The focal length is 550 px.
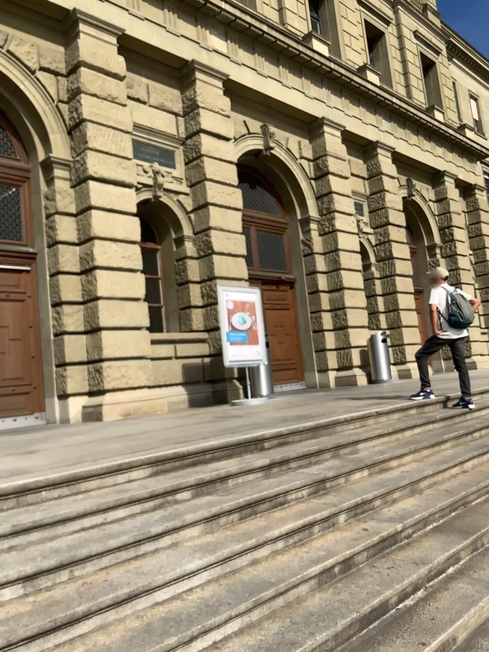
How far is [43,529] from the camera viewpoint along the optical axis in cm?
285

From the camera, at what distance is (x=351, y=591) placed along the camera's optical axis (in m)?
2.94

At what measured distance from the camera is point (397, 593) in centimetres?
296

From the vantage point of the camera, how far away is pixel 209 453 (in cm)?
422

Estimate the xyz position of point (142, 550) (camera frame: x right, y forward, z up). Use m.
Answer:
(-0.53, 2.87, -1.21)

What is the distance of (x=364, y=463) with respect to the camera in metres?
4.53

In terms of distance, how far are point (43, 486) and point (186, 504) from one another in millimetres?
867

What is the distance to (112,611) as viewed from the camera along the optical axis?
2449 millimetres

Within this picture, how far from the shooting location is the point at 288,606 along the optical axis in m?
2.76

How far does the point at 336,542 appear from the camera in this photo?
11.1 feet

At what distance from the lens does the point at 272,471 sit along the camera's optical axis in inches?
163

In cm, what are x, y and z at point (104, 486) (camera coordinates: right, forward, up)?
(-87, 342, -104)

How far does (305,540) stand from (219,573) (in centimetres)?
71

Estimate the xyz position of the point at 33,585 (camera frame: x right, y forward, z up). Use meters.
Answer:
(-0.95, 2.47, -1.20)
